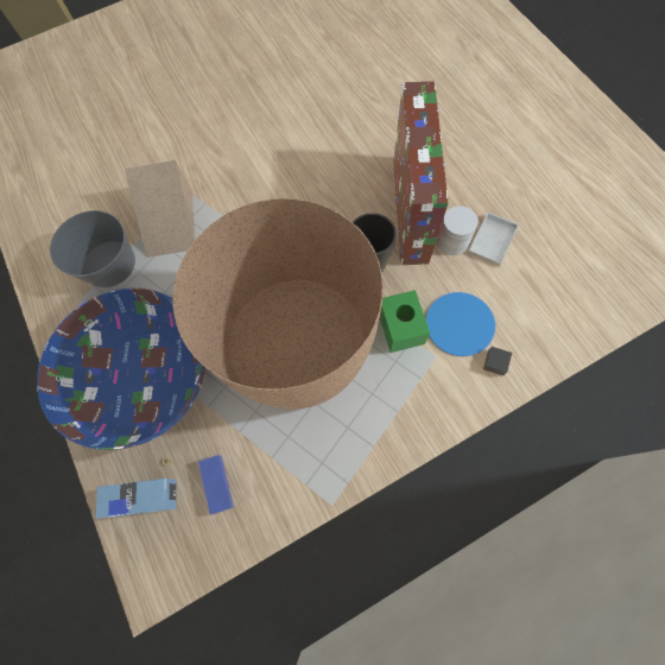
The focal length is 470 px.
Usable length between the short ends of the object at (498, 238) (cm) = 7
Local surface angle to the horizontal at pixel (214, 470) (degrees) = 1
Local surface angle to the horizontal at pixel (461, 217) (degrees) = 0
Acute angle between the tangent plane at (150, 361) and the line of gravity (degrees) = 90
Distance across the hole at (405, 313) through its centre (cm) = 3
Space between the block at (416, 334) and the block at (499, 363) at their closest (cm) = 9
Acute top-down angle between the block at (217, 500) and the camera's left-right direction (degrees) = 72
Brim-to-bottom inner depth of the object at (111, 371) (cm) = 6
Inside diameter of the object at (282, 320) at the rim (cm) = 23
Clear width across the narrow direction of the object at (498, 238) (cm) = 5
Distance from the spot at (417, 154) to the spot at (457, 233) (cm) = 13
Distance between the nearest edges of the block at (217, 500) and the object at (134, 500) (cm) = 4
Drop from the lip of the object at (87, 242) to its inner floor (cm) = 7
